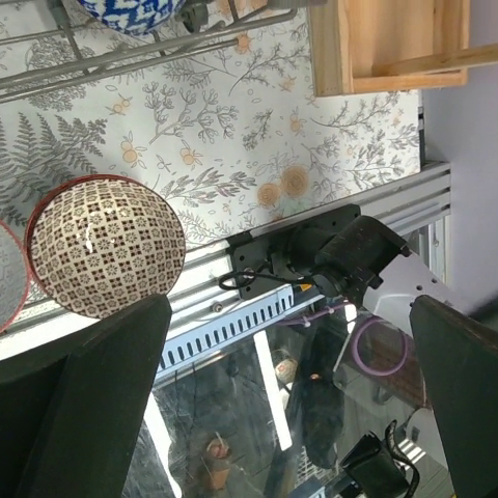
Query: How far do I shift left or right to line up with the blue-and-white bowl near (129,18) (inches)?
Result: I'd say 4.5 inches to the left.
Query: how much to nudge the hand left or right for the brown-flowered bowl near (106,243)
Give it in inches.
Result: 5.8 inches to the left, approximately.
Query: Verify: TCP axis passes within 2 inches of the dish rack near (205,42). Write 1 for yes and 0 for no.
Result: 0
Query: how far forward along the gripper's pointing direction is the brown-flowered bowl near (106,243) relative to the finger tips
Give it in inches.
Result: 5.1 inches from the fingertips.
